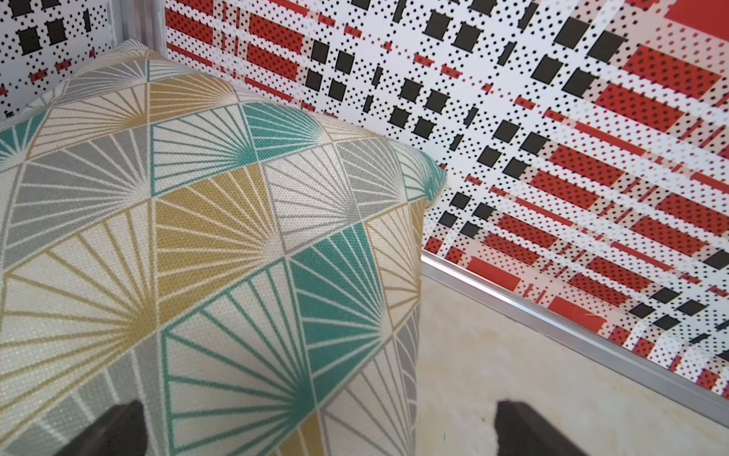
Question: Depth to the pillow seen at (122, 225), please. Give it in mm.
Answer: Around 187 millimeters.

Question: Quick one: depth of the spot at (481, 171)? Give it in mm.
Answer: Around 464 millimeters.

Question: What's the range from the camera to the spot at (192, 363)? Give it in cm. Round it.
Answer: Around 17 centimeters.

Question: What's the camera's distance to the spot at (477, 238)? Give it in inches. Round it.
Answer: Around 21 inches.

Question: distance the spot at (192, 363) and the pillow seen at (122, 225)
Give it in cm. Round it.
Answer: Around 8 centimeters.

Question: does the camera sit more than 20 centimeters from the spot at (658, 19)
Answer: Yes.

